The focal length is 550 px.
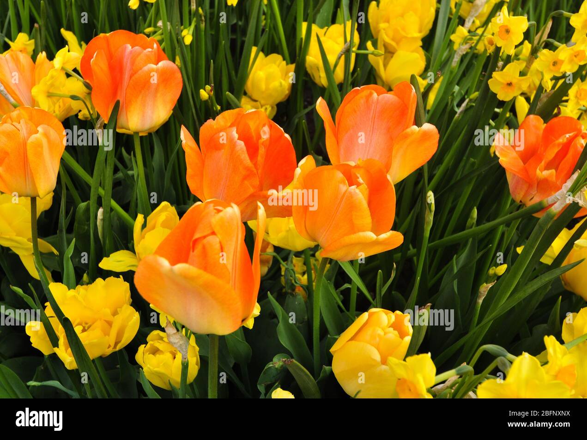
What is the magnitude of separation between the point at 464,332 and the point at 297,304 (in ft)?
0.73

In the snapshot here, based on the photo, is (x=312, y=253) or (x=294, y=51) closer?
(x=312, y=253)

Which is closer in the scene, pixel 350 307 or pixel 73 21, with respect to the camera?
pixel 350 307

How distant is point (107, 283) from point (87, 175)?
0.55ft

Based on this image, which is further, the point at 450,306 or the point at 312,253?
the point at 312,253

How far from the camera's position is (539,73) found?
26.9 inches

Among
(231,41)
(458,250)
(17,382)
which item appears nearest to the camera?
(17,382)

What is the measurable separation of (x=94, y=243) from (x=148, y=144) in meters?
0.25

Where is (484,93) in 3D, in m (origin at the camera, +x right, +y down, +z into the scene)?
(0.26, -0.17, 0.76)

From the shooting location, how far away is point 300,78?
1006mm

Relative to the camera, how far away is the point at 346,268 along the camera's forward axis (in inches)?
24.2

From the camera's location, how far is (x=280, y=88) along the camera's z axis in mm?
931

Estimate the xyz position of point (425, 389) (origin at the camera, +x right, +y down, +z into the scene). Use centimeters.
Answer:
(10, 12, 40)

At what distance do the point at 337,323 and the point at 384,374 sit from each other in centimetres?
19

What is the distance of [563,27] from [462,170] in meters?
0.52

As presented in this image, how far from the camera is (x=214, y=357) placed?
44cm

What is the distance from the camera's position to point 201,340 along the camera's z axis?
652 mm

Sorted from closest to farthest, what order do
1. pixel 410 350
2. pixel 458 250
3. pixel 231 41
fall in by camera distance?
pixel 410 350, pixel 458 250, pixel 231 41

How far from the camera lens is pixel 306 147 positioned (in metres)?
1.08

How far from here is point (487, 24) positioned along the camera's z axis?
96cm

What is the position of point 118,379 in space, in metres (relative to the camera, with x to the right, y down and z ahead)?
(-0.23, 0.21, 0.71)

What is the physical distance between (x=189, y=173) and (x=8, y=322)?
0.40 metres

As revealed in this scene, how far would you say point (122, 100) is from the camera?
0.61 metres
